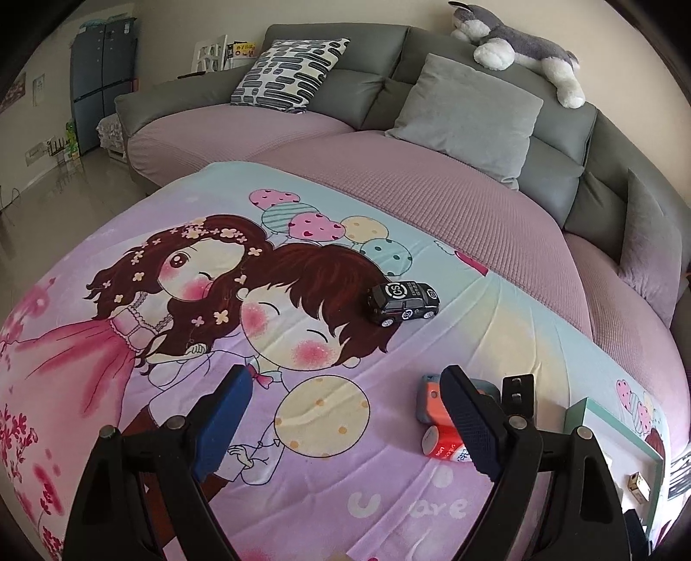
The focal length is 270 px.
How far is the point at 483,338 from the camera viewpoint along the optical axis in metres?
0.23

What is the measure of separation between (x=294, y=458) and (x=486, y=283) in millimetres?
279

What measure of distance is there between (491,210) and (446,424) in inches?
17.34

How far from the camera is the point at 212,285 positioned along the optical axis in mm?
218

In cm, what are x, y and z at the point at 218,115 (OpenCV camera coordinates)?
(-43.8, -63.2, 68.5)

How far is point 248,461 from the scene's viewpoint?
140 millimetres

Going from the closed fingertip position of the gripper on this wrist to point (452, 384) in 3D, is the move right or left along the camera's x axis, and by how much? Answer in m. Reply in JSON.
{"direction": "right", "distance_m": 0.045}

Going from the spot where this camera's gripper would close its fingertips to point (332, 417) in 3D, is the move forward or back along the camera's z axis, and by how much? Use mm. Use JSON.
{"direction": "forward", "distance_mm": 41}

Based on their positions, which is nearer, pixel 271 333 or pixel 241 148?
pixel 271 333

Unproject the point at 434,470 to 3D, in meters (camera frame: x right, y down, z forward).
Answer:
(0.065, 0.124, 0.153)

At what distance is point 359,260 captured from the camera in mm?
270

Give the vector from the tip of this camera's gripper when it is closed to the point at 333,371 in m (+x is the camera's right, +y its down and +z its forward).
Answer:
(-0.008, 0.021, 0.063)

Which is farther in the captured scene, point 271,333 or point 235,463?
point 271,333

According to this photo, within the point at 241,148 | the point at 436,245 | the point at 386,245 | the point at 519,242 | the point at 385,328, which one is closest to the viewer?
the point at 385,328

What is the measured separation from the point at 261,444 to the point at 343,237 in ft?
0.73

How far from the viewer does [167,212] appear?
0.28 meters

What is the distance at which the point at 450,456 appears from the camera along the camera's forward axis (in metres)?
0.15

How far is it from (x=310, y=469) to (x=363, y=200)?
364 millimetres

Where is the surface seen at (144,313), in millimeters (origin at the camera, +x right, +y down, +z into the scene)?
(-180, 15, 190)

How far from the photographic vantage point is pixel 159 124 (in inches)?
25.48

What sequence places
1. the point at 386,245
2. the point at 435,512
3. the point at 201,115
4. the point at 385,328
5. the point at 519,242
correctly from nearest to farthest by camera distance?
the point at 435,512, the point at 385,328, the point at 386,245, the point at 519,242, the point at 201,115

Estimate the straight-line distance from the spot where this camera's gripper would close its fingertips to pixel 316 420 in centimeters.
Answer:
6.7

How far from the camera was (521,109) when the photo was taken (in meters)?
0.51

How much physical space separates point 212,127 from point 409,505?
3.019 feet

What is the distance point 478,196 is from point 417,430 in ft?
1.58

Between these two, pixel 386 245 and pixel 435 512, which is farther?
pixel 386 245

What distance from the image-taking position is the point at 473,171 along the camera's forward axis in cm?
57.7
